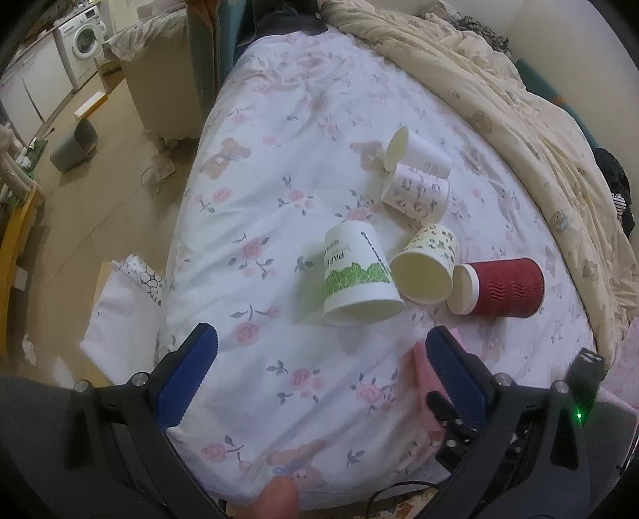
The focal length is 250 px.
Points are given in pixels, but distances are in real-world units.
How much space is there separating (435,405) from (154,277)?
602 millimetres

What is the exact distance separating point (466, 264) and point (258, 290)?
0.224 metres

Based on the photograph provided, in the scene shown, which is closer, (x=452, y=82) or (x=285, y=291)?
(x=285, y=291)

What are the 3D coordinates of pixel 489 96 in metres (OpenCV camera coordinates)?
(0.418, -0.399, 0.404)

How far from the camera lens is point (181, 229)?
0.231 m

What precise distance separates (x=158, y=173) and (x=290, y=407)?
0.966m

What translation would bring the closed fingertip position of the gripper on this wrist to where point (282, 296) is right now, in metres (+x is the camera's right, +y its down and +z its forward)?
(-0.036, 0.002, 0.093)

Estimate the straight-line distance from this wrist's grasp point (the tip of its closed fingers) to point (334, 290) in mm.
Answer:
65

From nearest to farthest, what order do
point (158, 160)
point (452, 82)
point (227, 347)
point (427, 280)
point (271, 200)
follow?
point (227, 347), point (427, 280), point (271, 200), point (452, 82), point (158, 160)

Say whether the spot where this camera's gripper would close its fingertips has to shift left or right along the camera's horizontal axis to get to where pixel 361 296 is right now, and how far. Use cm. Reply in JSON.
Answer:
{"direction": "right", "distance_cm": 3.0}

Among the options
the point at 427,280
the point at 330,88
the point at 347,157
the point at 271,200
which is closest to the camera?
the point at 427,280

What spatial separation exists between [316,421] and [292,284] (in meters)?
0.132

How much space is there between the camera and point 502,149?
40.5cm

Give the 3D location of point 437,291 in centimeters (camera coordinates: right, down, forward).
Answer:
(12.0, 3.6, 23.3)

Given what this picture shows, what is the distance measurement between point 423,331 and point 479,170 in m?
0.357

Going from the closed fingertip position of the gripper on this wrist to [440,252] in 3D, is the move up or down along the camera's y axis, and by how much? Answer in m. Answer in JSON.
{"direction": "up", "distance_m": 0.038}

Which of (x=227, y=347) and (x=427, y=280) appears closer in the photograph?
(x=227, y=347)

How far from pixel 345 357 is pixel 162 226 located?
790 mm

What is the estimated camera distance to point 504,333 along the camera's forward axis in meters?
0.267

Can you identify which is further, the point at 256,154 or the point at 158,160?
the point at 158,160

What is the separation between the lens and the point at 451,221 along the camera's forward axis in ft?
1.055

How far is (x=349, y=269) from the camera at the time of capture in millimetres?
195

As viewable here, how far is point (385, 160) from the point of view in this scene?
32.9cm

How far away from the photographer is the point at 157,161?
0.785 m

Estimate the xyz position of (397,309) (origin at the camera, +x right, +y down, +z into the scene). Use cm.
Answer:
(6.7, 4.6, 20.4)

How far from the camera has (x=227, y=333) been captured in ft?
0.619

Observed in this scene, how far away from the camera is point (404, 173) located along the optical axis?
0.864ft
